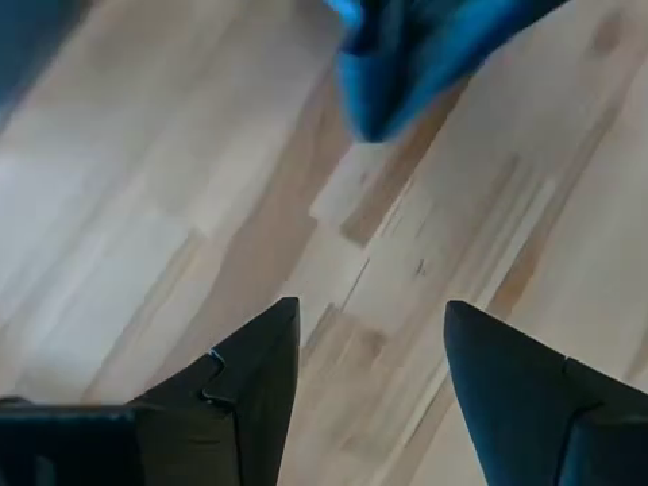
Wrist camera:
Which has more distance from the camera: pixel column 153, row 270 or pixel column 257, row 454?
pixel column 153, row 270
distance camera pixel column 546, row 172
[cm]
28.9 centimeters
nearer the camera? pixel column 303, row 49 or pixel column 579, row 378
pixel column 579, row 378
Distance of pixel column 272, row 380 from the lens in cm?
7.7 centimeters
